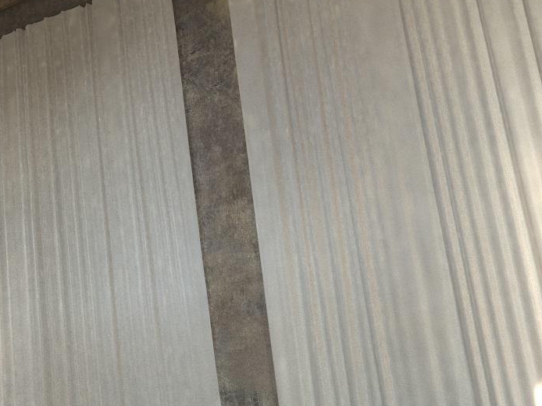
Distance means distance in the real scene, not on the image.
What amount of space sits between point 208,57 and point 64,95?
2659 mm

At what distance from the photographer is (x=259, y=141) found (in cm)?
1044

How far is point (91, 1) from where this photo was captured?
1232 centimetres

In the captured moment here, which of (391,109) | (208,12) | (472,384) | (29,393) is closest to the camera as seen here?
(472,384)

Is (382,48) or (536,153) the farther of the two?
(382,48)

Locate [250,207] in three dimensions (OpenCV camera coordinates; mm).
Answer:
(-314, 70, 10370)

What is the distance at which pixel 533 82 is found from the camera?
9288 millimetres

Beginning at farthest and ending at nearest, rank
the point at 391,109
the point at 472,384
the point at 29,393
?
1. the point at 29,393
2. the point at 391,109
3. the point at 472,384

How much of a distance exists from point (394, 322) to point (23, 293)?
6.14m

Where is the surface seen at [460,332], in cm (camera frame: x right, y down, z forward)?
(242, 165, 879)

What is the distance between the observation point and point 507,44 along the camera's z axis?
31.4 feet

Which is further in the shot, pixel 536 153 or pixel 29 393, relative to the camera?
pixel 29 393

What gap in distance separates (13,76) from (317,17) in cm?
562

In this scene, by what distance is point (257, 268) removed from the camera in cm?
1007

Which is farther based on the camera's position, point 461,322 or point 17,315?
point 17,315

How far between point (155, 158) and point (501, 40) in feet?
17.3

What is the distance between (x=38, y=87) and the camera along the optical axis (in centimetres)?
1214

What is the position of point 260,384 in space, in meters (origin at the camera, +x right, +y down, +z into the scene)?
(-0.14, 2.58, 9.58)

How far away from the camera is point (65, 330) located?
10.7 meters

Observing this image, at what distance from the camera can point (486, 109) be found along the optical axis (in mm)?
9396

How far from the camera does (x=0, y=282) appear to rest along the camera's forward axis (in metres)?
11.3

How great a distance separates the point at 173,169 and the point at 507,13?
203 inches

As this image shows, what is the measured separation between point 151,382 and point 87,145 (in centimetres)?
416
